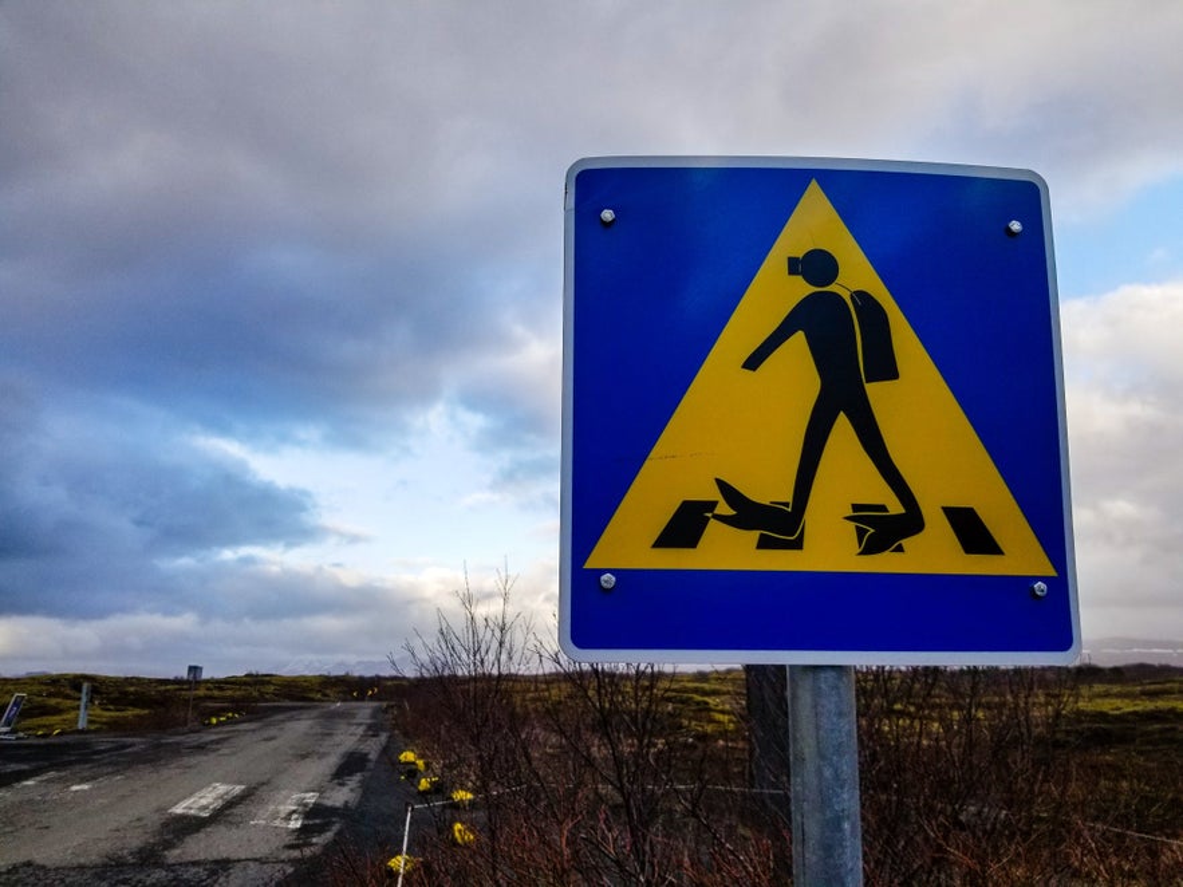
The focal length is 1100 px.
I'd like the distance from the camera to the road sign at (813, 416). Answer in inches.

Around 54.7 inches

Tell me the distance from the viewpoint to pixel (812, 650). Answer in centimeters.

Around 133.1 centimeters

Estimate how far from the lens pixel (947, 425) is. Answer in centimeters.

Around 142.0 centimeters

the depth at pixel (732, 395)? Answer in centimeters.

Around 140.3 centimeters

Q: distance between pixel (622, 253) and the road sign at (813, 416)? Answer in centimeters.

Around 33.7 centimeters

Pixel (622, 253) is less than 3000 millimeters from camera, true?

Yes

